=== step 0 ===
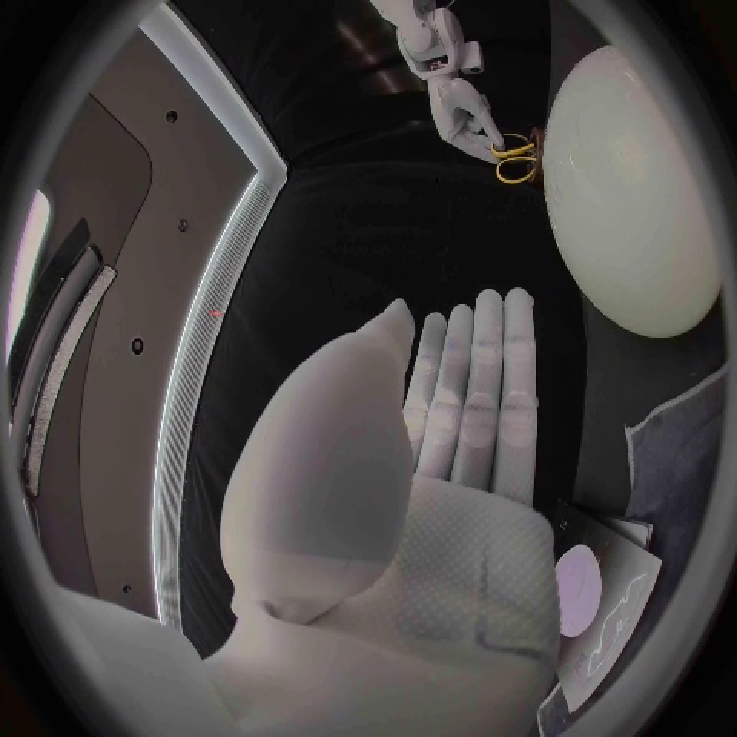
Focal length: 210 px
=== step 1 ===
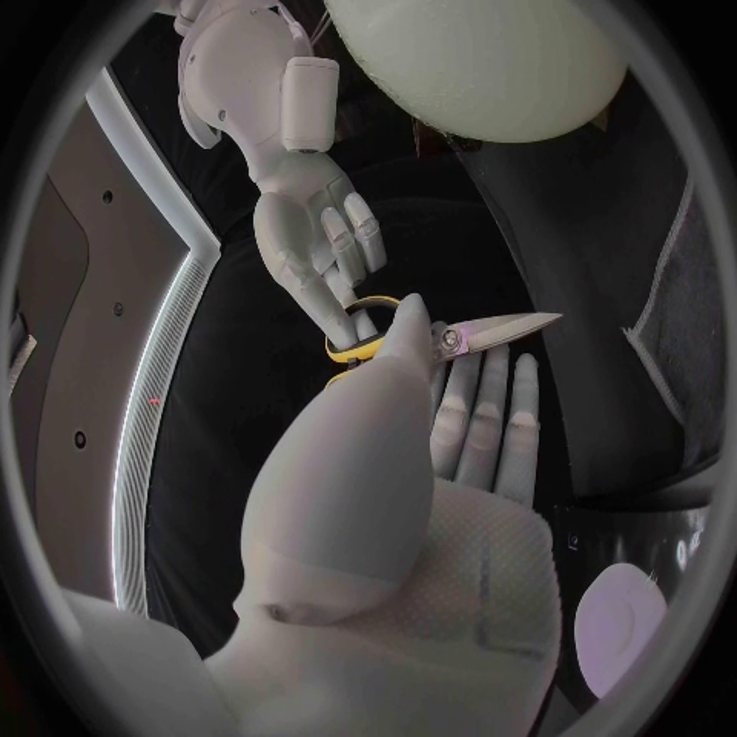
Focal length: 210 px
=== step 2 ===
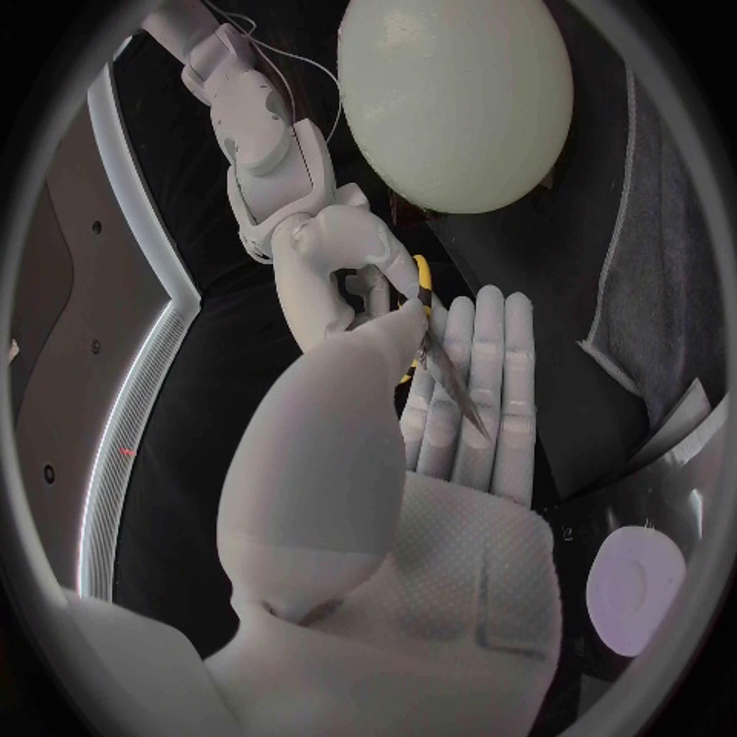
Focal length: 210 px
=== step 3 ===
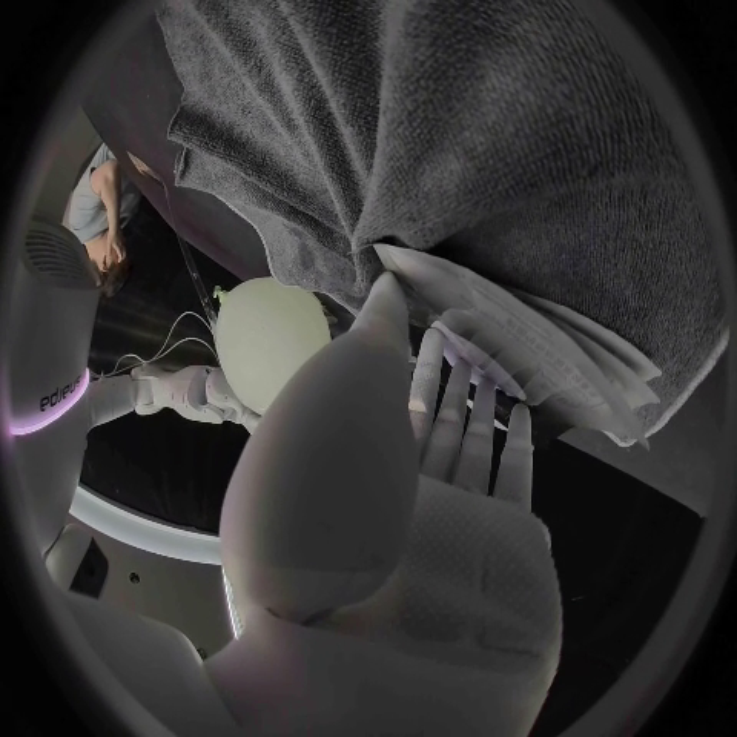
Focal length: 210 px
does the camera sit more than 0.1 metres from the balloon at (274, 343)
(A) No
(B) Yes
(B)
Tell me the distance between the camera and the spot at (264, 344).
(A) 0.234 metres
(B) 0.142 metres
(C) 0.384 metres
(A)
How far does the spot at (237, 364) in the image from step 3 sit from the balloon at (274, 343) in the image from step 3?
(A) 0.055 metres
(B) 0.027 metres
(A)
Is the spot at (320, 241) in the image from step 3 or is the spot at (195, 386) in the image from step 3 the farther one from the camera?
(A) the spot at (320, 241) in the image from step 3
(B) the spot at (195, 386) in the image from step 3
(B)
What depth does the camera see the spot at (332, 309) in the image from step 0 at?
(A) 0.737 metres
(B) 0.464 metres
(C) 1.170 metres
(A)
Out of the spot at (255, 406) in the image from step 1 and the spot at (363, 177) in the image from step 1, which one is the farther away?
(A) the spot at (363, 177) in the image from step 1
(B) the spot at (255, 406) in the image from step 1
(A)
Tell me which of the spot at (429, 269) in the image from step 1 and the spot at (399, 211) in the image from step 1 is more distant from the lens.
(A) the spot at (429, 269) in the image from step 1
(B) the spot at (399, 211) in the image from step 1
(B)
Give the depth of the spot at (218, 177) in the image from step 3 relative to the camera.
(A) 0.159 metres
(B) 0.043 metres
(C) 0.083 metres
(C)
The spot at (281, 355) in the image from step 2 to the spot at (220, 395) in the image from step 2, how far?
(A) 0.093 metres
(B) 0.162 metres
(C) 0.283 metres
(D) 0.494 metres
(C)
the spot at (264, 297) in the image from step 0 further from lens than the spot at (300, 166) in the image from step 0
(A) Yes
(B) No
(B)
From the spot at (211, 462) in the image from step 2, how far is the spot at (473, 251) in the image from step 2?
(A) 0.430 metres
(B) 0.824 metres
(B)
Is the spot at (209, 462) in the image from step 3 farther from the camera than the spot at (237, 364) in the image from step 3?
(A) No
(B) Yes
(B)
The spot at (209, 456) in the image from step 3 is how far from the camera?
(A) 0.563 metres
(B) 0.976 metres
(B)
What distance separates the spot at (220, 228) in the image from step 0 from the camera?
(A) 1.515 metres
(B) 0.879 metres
(B)
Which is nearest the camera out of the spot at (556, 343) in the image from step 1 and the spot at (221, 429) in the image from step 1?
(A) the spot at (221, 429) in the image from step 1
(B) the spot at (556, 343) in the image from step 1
(B)
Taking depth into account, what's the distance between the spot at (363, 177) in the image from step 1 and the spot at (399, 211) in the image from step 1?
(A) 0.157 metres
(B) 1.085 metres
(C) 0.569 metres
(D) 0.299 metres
(D)
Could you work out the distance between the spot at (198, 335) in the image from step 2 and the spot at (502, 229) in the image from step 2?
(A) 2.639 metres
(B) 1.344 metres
(B)
